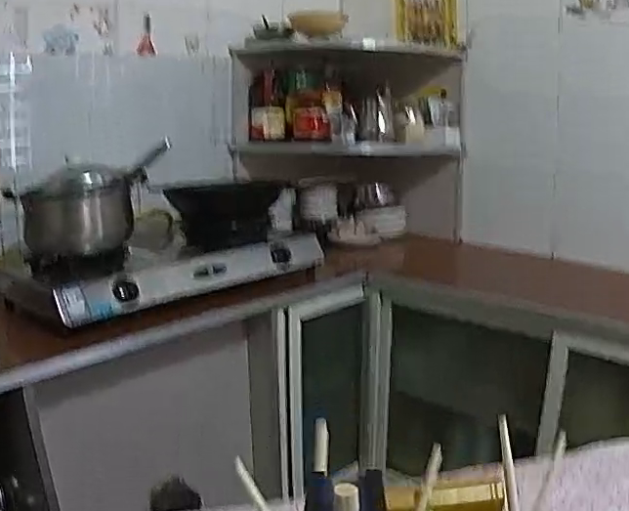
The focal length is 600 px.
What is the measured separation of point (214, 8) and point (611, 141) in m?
1.261

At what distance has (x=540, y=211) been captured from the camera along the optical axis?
1.781 meters

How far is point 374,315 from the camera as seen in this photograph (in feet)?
5.062

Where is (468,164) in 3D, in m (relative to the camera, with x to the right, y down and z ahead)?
(0.498, -0.307, 1.928)

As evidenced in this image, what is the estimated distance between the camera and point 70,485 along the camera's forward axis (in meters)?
1.001

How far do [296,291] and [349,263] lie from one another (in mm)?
312

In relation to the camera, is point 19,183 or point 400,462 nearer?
point 19,183

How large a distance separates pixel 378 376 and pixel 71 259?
33.17 inches

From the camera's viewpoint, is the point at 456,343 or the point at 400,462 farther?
the point at 400,462

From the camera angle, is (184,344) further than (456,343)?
No

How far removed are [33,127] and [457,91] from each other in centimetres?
129.4

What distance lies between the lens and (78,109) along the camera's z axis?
1503mm

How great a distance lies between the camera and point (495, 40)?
5.882 feet

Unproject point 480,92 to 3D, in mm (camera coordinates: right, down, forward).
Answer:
(526, -541, 1865)

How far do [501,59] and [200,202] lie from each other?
3.482 feet

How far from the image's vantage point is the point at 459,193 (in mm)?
1970

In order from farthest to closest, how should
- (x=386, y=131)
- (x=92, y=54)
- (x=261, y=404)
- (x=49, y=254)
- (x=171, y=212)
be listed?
(x=386, y=131) > (x=171, y=212) > (x=92, y=54) > (x=261, y=404) > (x=49, y=254)

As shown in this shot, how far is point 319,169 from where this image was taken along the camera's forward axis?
6.818 feet

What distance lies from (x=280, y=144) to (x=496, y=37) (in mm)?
769

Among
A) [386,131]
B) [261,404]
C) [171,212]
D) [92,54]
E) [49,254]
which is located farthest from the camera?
[386,131]

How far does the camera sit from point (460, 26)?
6.142 ft

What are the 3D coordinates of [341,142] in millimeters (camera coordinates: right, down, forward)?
(78, -343, 1799)

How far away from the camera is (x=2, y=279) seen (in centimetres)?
126.8
